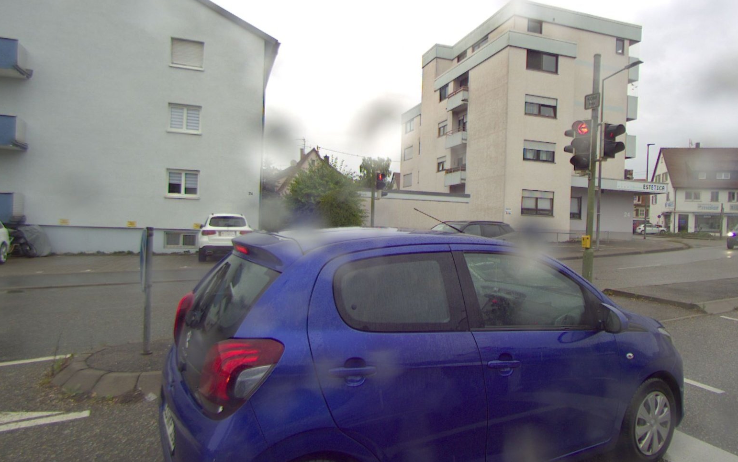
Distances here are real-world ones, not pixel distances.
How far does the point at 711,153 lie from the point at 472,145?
56596 millimetres

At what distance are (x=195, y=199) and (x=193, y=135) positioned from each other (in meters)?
2.58

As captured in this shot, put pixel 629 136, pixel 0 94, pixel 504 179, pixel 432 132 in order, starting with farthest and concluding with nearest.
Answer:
pixel 432 132
pixel 629 136
pixel 504 179
pixel 0 94

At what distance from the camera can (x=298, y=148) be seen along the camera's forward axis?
68.8 meters

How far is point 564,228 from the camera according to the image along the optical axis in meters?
30.3

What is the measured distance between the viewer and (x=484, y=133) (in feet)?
102

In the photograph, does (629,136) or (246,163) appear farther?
(629,136)

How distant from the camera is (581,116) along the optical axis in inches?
305

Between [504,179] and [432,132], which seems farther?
[432,132]

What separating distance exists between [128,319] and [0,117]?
829 cm

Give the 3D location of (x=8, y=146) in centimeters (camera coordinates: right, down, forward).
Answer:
(-1349, -306, 1823)

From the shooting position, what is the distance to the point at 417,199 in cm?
2015

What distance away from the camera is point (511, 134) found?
2902 cm

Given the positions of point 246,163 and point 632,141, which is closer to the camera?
point 246,163

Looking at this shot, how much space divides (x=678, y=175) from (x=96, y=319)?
73.9 meters

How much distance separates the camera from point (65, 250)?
1869 cm

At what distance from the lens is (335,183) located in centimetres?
1793

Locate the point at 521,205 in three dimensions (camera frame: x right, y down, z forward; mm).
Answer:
(9741, -1553, 29548)

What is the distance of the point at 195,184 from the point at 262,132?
3586 millimetres

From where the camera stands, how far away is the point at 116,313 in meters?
19.4

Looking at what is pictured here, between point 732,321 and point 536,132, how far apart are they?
2432cm

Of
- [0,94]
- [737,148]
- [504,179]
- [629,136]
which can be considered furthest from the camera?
[737,148]

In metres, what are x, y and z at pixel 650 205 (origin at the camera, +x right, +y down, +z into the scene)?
(45.52, -3.95, 74.22)
